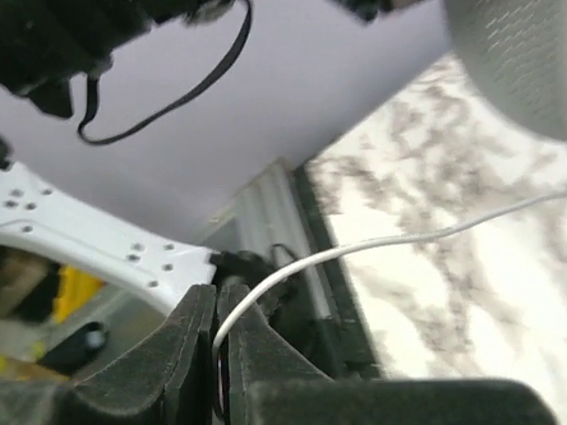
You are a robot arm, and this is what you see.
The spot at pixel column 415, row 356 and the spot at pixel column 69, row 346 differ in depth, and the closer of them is the spot at pixel column 415, row 356.
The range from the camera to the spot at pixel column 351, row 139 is 649 mm.
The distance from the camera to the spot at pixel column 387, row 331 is 471 mm.
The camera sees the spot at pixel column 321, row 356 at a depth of 484 mm.
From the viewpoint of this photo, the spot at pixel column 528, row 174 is 464 mm away.
